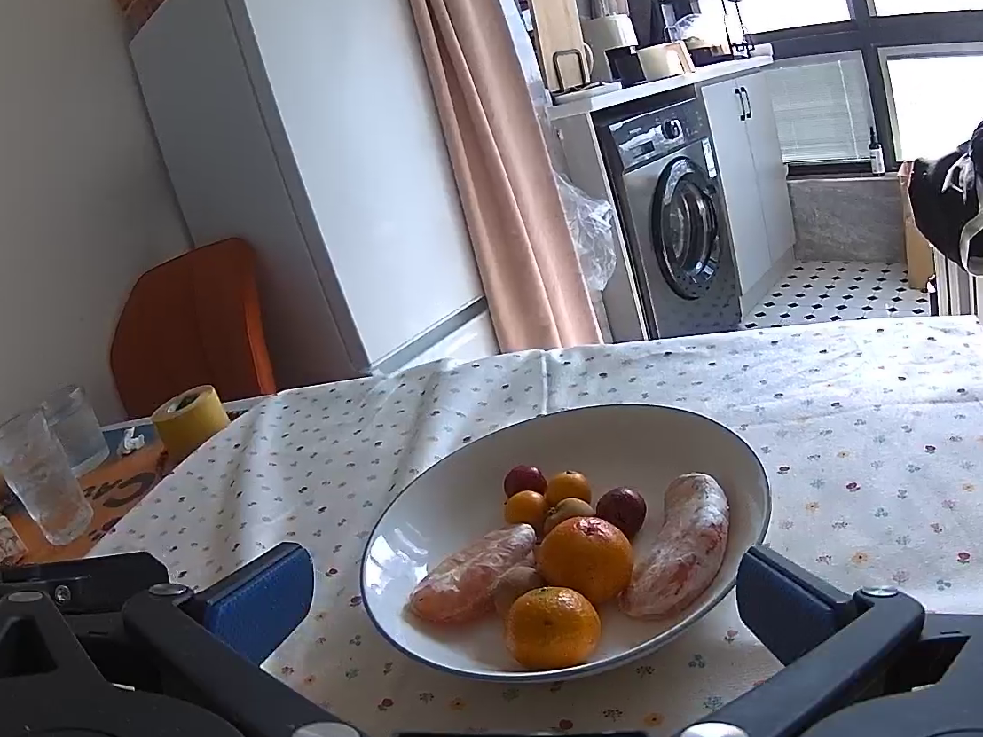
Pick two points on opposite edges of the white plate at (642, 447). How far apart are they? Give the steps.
Physical span: about 20.1 cm
Edge pixels: (366, 607), (767, 482)
Span in the image = sqrt((767 - 366)^2 + (607 - 482)^2) = 420 px
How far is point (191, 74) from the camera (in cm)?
110.0
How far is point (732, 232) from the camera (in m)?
2.205
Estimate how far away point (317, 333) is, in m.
1.216
